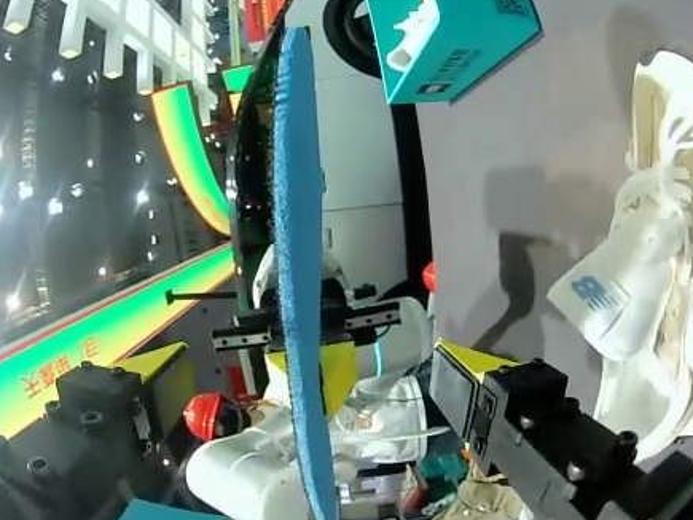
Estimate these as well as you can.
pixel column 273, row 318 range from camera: 241 mm.
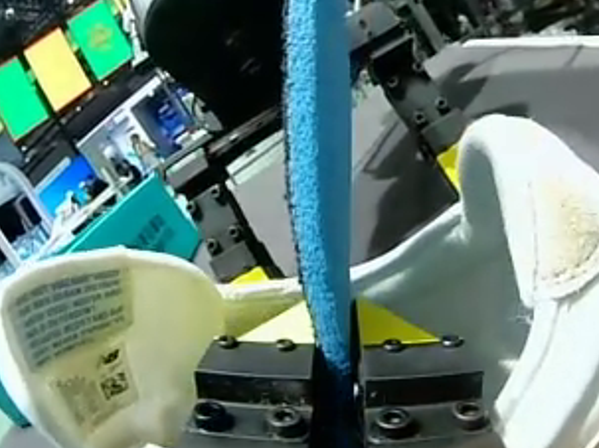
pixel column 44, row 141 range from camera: 5976 mm.
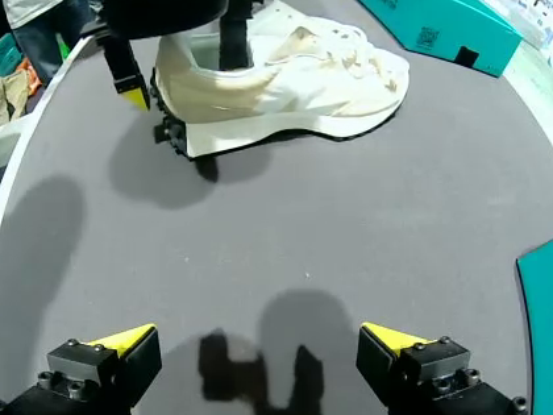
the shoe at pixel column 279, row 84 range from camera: 225 mm.
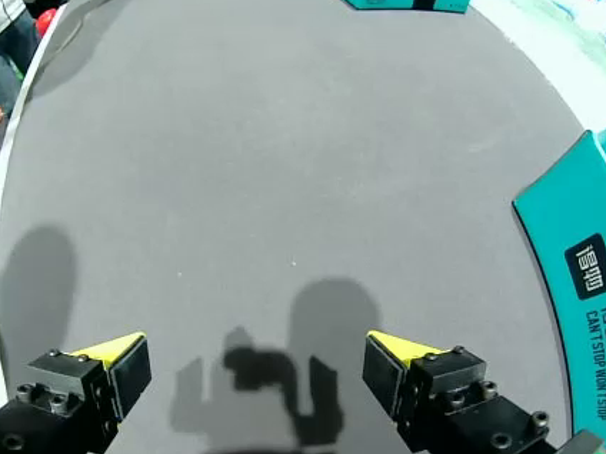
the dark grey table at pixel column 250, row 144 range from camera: 298 mm.
